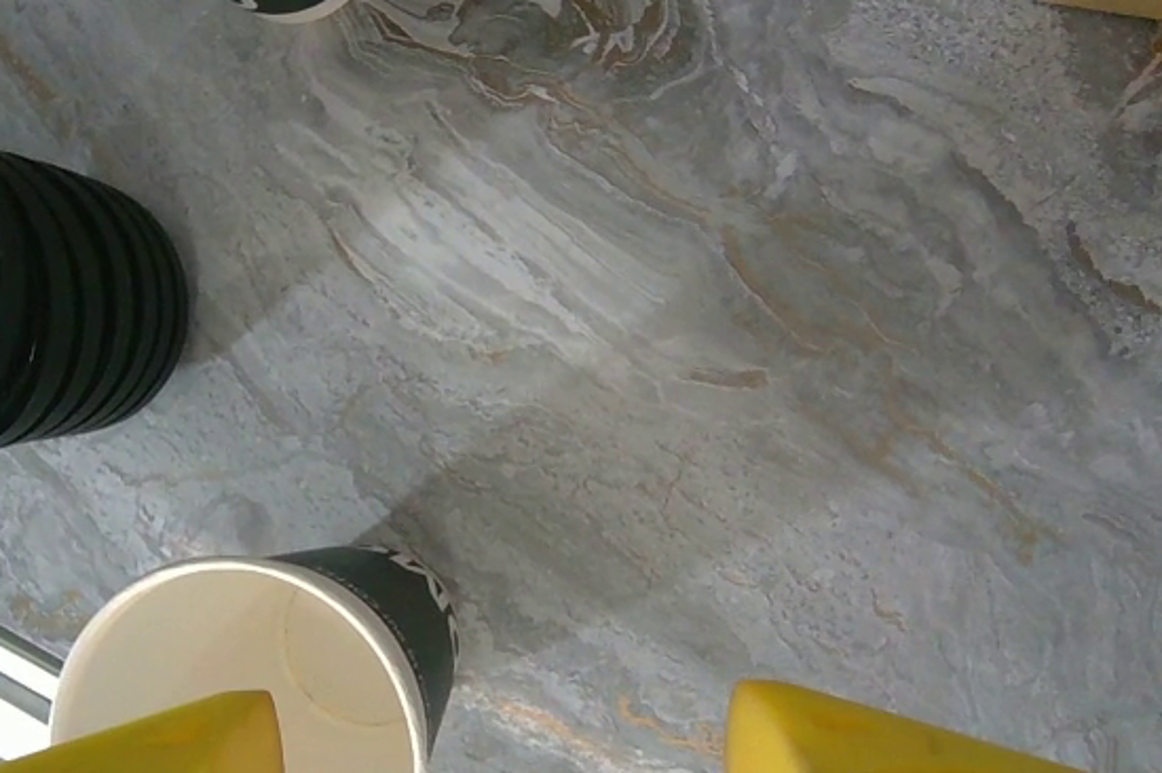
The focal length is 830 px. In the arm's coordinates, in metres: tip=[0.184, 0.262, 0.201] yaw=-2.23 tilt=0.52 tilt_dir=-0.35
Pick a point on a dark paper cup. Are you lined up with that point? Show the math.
Dark paper cup: at (368, 736)
Going straight down, the gripper lands at: (597, 547)
Gap right in the image ≈ -0.078 m
Gap up in the image ≈ -0.062 m
Image right, in the arm's axes = (cos(yaw), sin(yaw)) = (cos(-2.23), sin(-2.23)) = (-0.612, -0.790)
Image up, in the arm's axes = (-sin(yaw), cos(yaw)) = (0.790, -0.612)
Move = gap right × image right + gap up × image up = -0.078 × (-0.612, -0.790) + (-0.062) × (0.790, -0.612) = (-0.001, 0.100) m
Target = tip + move = (0.184, 0.262) + (-0.001, 0.100) = (0.183, 0.362) m
Length of the move = √((-0.001)² + 0.100²) = 0.100 m
Lined up (within 0.02 m)? 0.100 ≥ 0.02, so no
